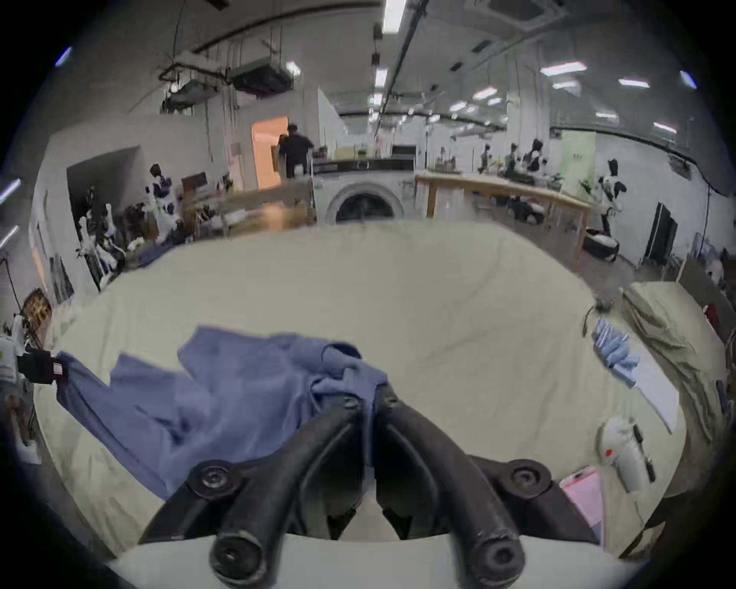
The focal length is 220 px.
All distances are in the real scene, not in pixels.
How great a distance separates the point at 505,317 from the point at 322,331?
1.070 ft

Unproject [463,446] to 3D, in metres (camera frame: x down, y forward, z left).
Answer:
(0.165, 0.185, -0.104)

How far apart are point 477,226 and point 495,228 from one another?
8.1 cm

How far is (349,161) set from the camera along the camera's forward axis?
105.0cm

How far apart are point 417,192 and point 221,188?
3288 millimetres

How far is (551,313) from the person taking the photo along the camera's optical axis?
1.137 feet

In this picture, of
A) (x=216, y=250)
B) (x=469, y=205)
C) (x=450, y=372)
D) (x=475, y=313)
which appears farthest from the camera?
(x=469, y=205)

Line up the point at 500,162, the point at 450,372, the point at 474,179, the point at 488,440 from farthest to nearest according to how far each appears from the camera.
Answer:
the point at 500,162, the point at 474,179, the point at 450,372, the point at 488,440

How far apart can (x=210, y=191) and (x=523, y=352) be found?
5.810 metres

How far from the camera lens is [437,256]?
1.802ft

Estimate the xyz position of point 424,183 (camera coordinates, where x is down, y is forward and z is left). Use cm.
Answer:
(-65.3, 114.3, -33.4)

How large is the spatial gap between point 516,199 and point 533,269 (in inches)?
151.80

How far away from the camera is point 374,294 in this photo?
1.387ft

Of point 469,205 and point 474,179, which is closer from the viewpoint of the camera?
point 474,179

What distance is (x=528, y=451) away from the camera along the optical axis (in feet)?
0.526

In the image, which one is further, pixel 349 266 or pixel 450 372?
pixel 349 266

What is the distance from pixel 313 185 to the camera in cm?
111.6

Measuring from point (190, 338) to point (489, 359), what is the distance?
52.2 cm

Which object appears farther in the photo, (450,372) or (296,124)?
(296,124)

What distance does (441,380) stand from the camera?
0.850 feet

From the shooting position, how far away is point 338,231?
76.7cm

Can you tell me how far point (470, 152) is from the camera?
5.842 m

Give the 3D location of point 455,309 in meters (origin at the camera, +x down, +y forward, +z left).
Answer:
(0.027, 0.374, -0.158)
